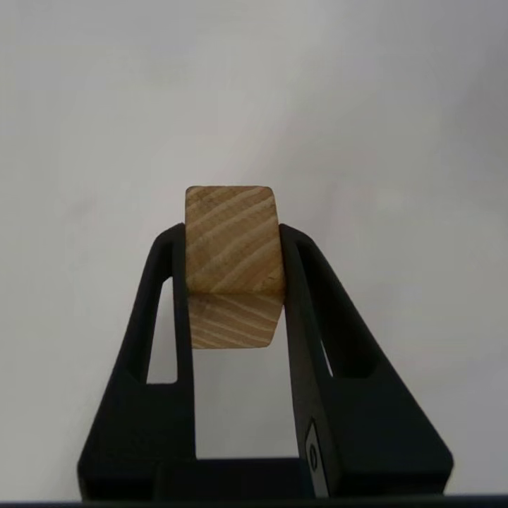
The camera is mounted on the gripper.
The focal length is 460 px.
**Question:** With the gripper opened to 1 cm, will the triangular block fit between the fingers? Format: JSON
**Answer:** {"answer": false}

**Question:** Work out how far the triangular block is from the camera's viewpoint. (Unit: centimetres) Format: JSON
**Answer:** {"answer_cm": 11.9}

**Question:** Please estimate the real-world length of the triangular block, taking its longest visible dimension. (Unit: centimetres) Format: JSON
**Answer:** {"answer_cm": 4.7}

